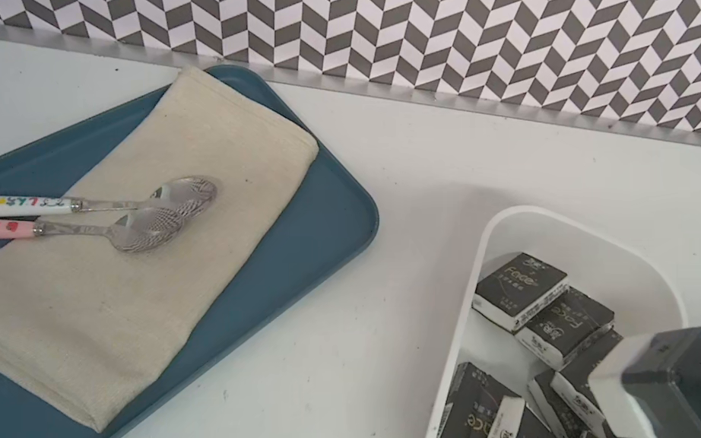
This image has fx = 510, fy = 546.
distance camera point (302, 47)
Measure in centimetres.

48.7 centimetres.

distance camera point (358, 352)
Measure in centimetres.

39.1 centimetres.

distance camera point (200, 130)
Measure in centimetres.

44.3 centimetres.

distance camera point (449, 58)
Measure in centimetres.

50.0 centimetres.

distance camera point (49, 67)
Measure in centimetres.

47.4 centimetres.

